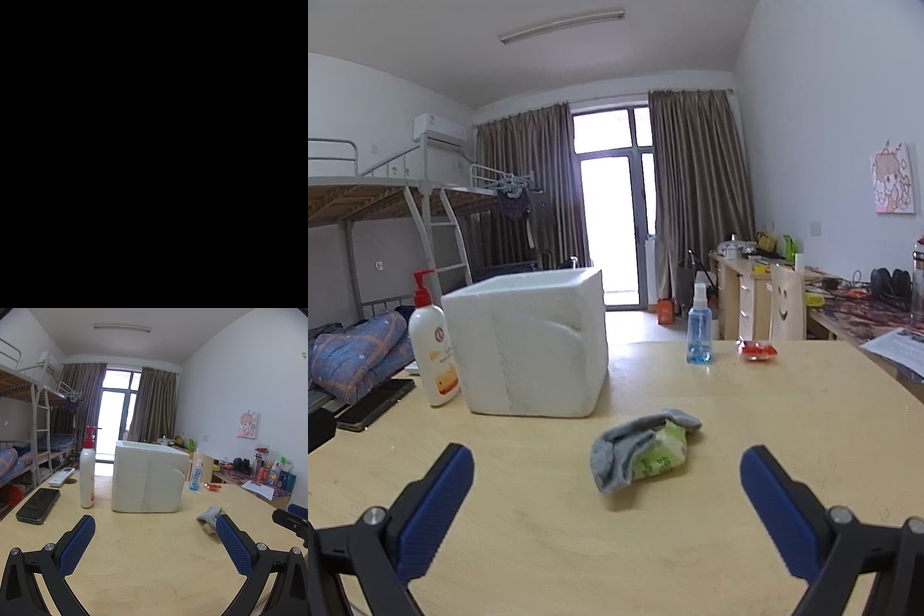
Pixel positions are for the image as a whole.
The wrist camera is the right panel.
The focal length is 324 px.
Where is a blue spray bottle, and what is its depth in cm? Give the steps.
Pixel: (698, 327)
Edge pixels: (700, 281), (700, 364)
Apparent size = 364 - 281 = 83 px
True size ~ 13.4 cm
Distance from the camera = focal length * true size / apparent size = 324 * 13.4 / 83 = 52.3 cm
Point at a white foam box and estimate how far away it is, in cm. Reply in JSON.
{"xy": [534, 345], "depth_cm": 35.6}
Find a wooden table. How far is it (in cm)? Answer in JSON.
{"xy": [659, 565], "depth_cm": 18.9}
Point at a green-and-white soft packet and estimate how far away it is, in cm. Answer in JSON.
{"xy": [663, 451], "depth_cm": 27.0}
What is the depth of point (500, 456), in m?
0.322
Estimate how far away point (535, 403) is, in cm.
38.5
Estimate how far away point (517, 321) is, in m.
0.348
